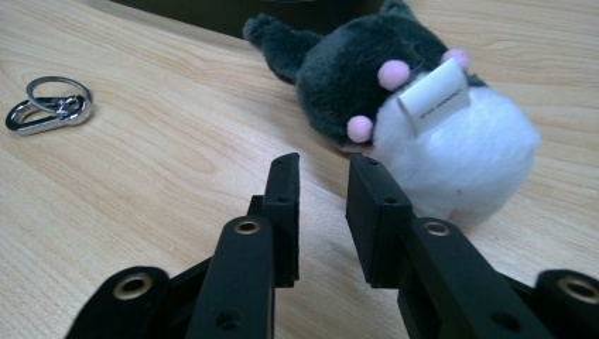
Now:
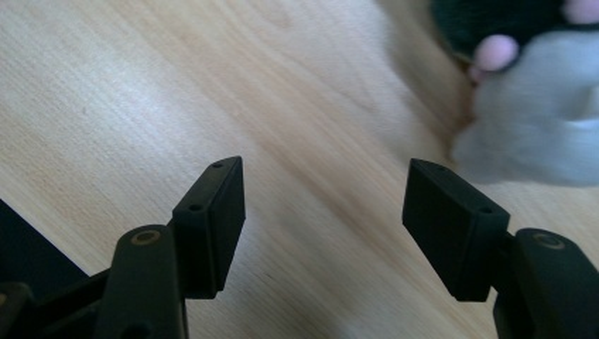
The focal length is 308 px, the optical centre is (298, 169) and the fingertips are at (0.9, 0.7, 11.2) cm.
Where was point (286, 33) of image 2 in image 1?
[213, 176]
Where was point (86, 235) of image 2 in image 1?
out of view
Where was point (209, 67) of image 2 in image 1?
[148, 215]
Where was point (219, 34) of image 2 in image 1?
[158, 190]
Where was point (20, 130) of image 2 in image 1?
out of view
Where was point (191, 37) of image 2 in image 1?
[134, 198]
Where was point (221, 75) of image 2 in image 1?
[158, 220]
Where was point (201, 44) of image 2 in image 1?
[142, 201]
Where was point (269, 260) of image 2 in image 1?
out of view
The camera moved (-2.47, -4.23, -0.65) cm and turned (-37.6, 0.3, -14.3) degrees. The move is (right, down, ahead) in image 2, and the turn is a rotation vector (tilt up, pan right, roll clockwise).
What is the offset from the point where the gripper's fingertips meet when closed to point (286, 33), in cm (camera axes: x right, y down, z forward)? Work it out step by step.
In image 1: (213, 176)
Lens distortion: small
Without the rotation = (213, 176) rotated by (37.6, -0.3, 14.3) degrees = (220, -86)
Shift in y = -86 - 33 = -119 px
Pixels from centre = -86 - 169 = -255 px
Depth = (focal length * move down - pixels from centre * move ahead) / shift = (308 * (-4.23) - (-255) * (-0.65)) / (-119) = (-1302.84 - 165.75) / (-119) = -1468.59 / (-119) = 12.3 cm
Right of the camera = (x - centre x) * depth / focal length = (286 - 298) * 12.3 / 308 = -0.5 cm
Down from the camera = (y - centre y) * depth / focal length = (33 - 169) * 12.3 / 308 = -5.4 cm
Offset = (right, down, depth) - fingertips = (-0.5, -5.4, 12.3) - (0.9, 0.7, 11.2) = (-1.4, -6.1, 1.1) cm
Between the fingers? no
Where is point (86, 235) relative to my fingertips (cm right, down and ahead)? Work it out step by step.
In image 1: out of view, so can't triangulate
Depth ~ 12.9 cm
Right of the camera = (x - centre x) * depth / focal length = (86 - 298) * 12.9 / 308 = -8.9 cm
Down from the camera = (y - centre y) * depth / focal length = (235 - 169) * 12.9 / 308 = 2.8 cm
Offset = (right, down, depth) - fingertips = (-8.9, 2.8, 12.9) - (0.9, 0.7, 11.2) = (-9.8, 2.1, 1.7) cm
Between the fingers? no
